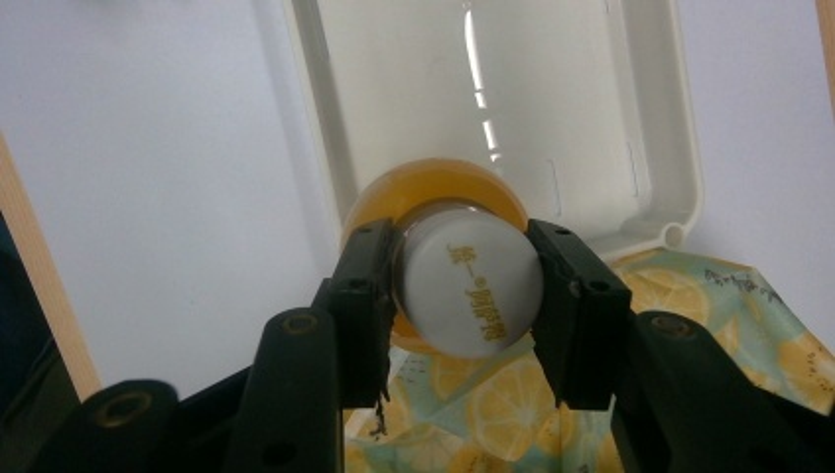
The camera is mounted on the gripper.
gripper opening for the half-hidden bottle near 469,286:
3 cm
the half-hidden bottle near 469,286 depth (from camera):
9 cm
